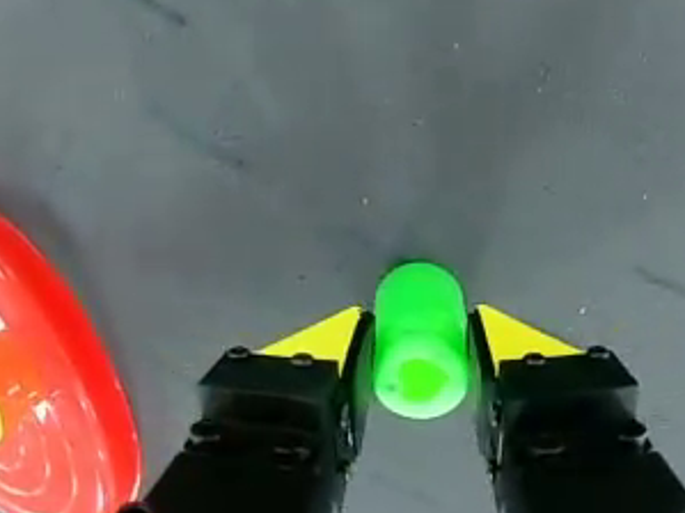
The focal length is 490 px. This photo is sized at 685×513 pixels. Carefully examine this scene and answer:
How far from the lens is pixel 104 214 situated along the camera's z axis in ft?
0.540

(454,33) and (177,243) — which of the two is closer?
(454,33)

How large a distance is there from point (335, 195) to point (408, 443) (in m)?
0.092

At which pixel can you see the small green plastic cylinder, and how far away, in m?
[418, 342], 0.105 m

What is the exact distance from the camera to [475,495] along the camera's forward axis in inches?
6.65

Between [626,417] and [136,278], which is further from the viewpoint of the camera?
[136,278]

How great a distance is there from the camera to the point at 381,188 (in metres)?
0.147

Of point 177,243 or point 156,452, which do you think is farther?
point 156,452

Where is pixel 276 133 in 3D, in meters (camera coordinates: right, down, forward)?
(-0.021, -0.037, 0.148)

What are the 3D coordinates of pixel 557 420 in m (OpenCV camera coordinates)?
(0.038, 0.033, 0.081)

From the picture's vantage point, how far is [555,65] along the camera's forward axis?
0.427 feet

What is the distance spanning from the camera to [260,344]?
165 millimetres

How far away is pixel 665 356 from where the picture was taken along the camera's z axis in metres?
0.146

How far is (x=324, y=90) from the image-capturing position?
14.3 cm

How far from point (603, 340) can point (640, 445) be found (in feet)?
0.278

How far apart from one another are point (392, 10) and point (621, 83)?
7.8cm

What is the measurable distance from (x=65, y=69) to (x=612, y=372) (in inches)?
7.79

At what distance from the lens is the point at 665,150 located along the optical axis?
13.0 centimetres
